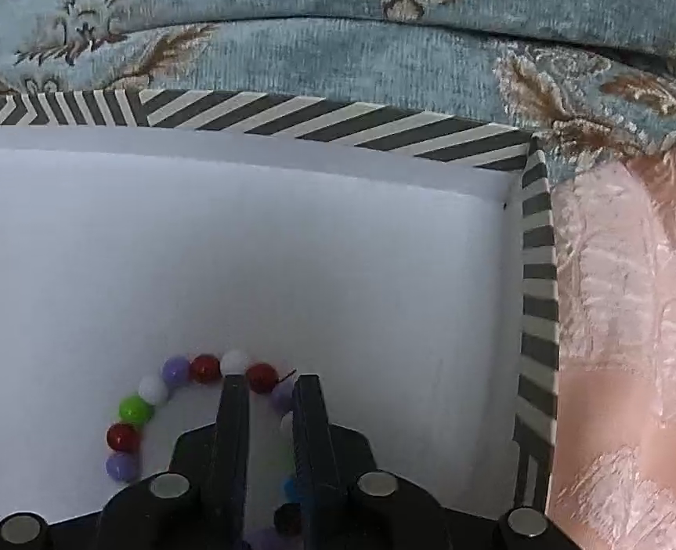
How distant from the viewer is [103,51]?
0.206m

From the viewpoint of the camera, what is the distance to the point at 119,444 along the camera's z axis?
0.126m

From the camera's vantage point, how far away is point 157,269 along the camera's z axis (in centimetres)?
16.3

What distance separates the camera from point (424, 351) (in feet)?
0.478

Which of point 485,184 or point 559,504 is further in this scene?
point 485,184

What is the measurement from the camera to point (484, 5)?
0.190 meters

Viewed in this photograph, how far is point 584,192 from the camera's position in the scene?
0.539ft

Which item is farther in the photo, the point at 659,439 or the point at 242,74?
the point at 242,74

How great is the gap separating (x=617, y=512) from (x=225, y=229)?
0.521 feet

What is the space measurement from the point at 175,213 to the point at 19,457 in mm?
107

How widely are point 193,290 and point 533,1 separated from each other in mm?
196

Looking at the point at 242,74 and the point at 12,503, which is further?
the point at 242,74

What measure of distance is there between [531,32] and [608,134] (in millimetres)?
67

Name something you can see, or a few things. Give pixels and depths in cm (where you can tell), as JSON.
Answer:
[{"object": "multicoloured bead bracelet", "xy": [132, 407]}, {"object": "box", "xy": [336, 121], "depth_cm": 16.1}]

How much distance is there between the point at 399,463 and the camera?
0.128m

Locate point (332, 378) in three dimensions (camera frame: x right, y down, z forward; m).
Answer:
(-0.001, 0.031, 0.142)

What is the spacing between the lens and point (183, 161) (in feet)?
0.618

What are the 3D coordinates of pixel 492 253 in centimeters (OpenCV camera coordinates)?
(5.4, -0.7, 16.2)
